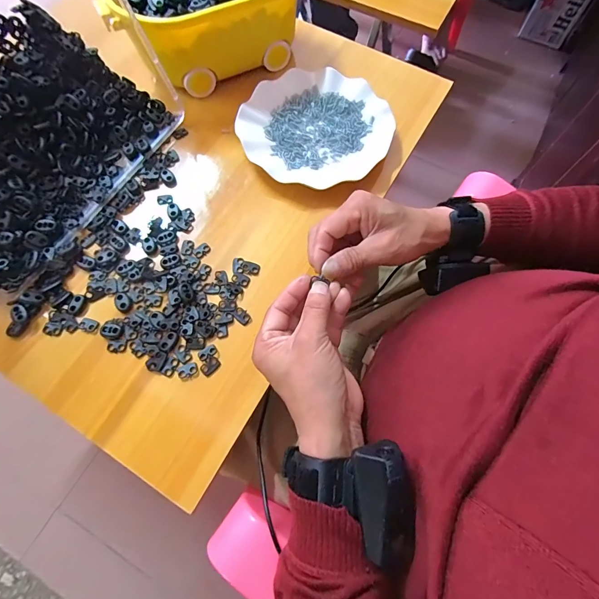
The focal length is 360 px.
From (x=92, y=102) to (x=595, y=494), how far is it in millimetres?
562

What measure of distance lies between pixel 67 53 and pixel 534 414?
56.6 cm

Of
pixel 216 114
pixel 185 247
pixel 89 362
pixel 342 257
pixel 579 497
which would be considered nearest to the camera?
pixel 579 497

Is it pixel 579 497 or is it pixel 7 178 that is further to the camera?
pixel 7 178

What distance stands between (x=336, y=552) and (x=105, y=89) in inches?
20.40

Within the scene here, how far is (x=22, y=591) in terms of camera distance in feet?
2.406

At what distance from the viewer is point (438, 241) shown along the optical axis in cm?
32.5

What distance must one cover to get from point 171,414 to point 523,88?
1516 millimetres

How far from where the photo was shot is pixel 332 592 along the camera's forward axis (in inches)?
9.56

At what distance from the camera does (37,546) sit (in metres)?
0.749

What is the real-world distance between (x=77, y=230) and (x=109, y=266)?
0.192 feet

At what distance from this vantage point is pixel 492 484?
212mm

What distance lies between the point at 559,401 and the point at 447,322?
0.315ft

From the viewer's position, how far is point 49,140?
0.405m

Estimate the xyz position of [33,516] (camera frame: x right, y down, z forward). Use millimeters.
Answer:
(-529, 428, 768)

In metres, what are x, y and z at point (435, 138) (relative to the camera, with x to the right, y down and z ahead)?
(0.463, -0.545, 1.144)

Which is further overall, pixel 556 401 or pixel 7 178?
pixel 7 178

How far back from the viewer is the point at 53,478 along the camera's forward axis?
0.805m

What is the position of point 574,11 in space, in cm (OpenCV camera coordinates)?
(92.8, -97.2, 109.0)

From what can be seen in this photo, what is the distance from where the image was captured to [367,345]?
39.8 cm

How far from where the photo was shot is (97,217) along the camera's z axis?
1.320ft

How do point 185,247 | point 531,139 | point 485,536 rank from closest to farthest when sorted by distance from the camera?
point 485,536
point 185,247
point 531,139

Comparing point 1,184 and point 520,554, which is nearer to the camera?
point 520,554
